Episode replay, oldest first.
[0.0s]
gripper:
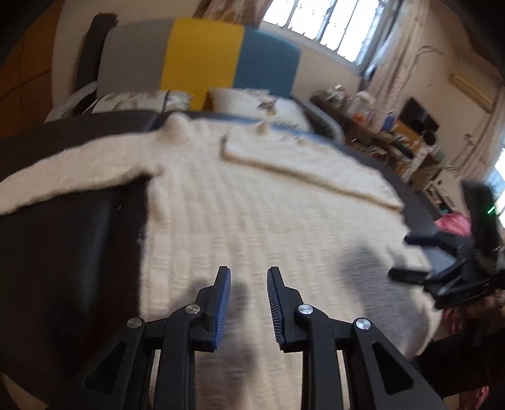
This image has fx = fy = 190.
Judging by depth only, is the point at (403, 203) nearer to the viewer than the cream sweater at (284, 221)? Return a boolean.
False
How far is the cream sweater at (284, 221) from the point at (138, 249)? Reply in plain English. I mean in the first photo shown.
That's roughly 6.1 in.
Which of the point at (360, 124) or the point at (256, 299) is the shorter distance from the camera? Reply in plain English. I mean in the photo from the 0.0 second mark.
The point at (256, 299) is nearer the lens.
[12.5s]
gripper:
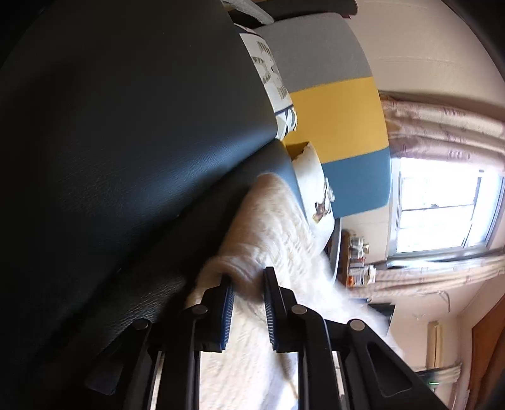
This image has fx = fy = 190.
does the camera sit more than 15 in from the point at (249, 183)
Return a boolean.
False
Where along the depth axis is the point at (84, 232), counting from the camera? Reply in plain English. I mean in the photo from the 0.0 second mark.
Its depth is about 5.1 in.
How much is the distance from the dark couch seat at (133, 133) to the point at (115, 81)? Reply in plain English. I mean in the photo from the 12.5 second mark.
It's about 1.6 in.
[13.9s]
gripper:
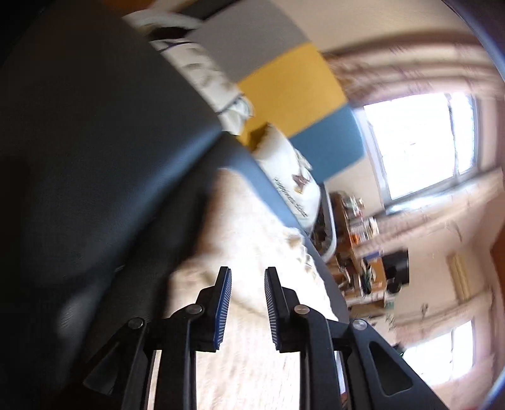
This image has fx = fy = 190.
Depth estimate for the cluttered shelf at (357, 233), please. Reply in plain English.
Somewhere near 57.6 in.
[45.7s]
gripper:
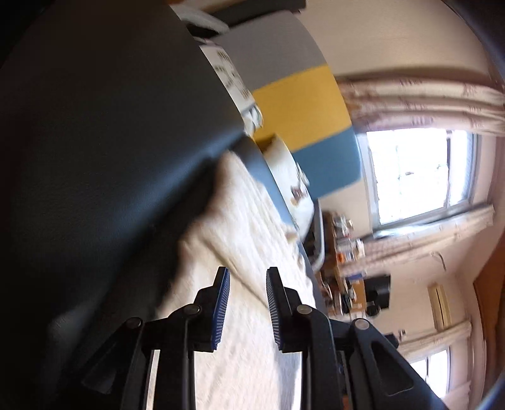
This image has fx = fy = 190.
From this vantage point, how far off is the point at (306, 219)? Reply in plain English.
Around 42.7 in.
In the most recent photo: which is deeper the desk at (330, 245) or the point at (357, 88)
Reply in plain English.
the desk at (330, 245)
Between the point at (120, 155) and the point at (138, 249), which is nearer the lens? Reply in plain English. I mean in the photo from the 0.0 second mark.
It's the point at (138, 249).
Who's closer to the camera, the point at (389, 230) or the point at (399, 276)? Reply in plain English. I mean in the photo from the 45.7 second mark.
Pretty sure it's the point at (389, 230).
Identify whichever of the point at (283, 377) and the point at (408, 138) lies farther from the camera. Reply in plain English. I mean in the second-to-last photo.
The point at (408, 138) sits farther back.
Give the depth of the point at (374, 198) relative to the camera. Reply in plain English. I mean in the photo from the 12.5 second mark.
Roughly 40.5 in from the viewpoint.
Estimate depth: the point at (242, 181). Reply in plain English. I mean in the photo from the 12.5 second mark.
The point at (242, 181) sits about 7.8 in away.
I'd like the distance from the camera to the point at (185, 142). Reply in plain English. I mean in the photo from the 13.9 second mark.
Around 9.0 in.
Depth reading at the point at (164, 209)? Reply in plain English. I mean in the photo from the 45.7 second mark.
That's 6.6 in.
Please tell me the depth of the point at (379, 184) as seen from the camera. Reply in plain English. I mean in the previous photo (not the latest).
57.8 in.
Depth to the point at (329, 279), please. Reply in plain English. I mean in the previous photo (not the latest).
21.2 in from the camera.
